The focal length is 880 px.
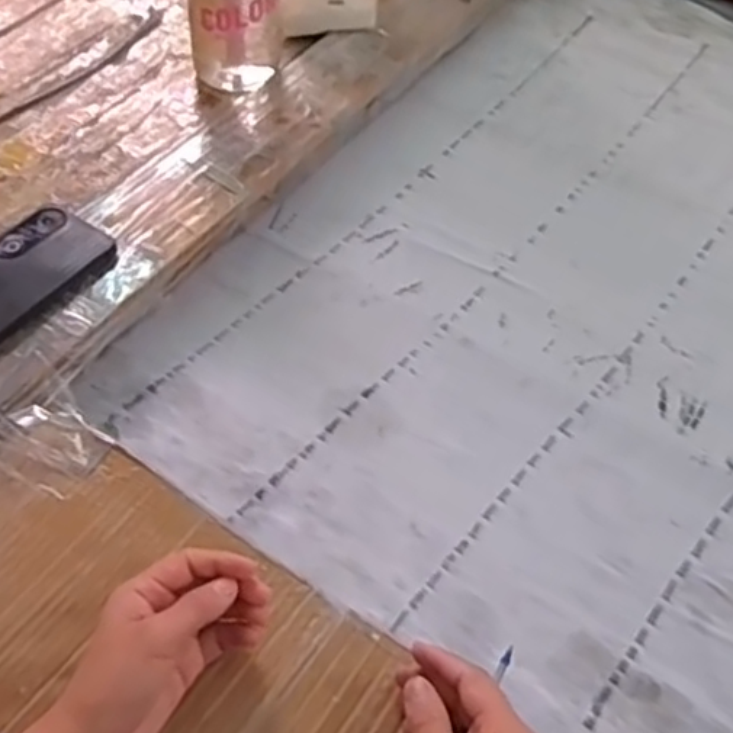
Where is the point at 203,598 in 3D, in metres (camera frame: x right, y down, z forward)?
(-0.085, 0.121, 0.455)

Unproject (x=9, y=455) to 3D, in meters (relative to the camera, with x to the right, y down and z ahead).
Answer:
(-0.231, 0.057, 0.553)

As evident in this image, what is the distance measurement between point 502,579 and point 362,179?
1.301 feet

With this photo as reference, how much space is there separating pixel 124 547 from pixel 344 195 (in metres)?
0.394

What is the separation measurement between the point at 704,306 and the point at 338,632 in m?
0.413

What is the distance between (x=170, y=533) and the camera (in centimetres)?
53.0

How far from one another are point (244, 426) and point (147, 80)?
0.372 meters

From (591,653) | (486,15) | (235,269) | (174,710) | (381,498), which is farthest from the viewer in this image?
(486,15)

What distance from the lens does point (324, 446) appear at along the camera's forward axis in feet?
2.032

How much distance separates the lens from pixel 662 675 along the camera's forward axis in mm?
534

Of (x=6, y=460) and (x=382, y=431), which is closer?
(x=6, y=460)

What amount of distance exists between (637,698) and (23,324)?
46.0cm

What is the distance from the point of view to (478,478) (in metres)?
0.611

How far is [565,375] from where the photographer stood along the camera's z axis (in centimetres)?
67.4

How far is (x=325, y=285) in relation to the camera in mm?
723

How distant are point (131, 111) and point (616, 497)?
1.714ft

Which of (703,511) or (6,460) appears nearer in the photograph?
(6,460)

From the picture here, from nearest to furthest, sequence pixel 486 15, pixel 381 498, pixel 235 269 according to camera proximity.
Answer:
pixel 381 498 < pixel 235 269 < pixel 486 15

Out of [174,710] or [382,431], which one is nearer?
[174,710]

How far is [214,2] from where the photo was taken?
2.397 feet

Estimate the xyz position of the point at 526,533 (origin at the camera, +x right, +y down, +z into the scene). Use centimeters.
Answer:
(10.4, 11.0, 58.9)

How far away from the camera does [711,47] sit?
0.957 m

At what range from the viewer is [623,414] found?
0.654m
